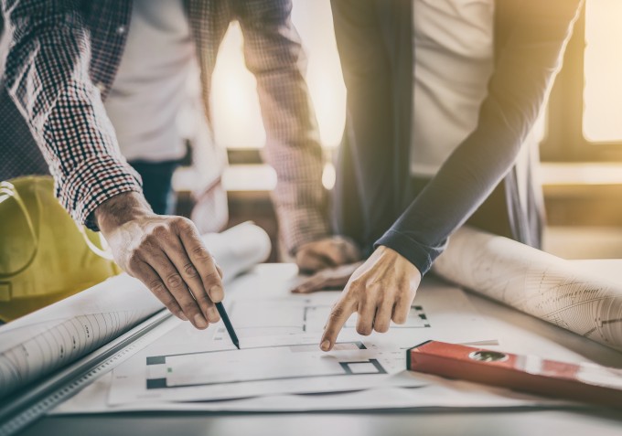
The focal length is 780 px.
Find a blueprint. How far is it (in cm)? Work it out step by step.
Pixel: (289, 348)
Opposite edges: (113, 373), (487, 324)
Size in the image = sqrt((487 - 113)^2 + (373 - 324)^2) = 377 px
True size: about 44.1 cm
Depth = focal length * true size / size in the image = 780 * 44.1 / 377 = 91.2 cm
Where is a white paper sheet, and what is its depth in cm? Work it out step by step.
Pixel: (326, 402)
Opposite edges: (51, 413), (567, 402)
Size in the image = sqrt((567 - 51)^2 + (413 - 402)^2) = 516 px
True size: about 51.7 cm
Depth = focal length * true size / size in the image = 780 * 51.7 / 516 = 78.2 cm
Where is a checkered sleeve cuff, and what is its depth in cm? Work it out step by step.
Pixel: (95, 186)
Opposite edges: (63, 205), (130, 166)
Size in the image = sqrt((130 - 63)^2 + (205 - 166)^2) = 78 px
True size: about 9.8 cm
Depth = focal length * true size / size in the image = 780 * 9.8 / 78 = 98.0 cm
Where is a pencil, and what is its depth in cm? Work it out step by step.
Pixel: (228, 324)
Opposite edges: (218, 303), (239, 348)
Size in the image = sqrt((239 - 218)^2 + (348 - 303)^2) = 50 px
True size: about 6.0 cm
Depth = focal length * true size / size in the image = 780 * 6.0 / 50 = 93.6 cm
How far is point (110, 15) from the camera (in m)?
1.315
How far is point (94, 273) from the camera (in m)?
1.079
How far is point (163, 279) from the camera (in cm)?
90.5
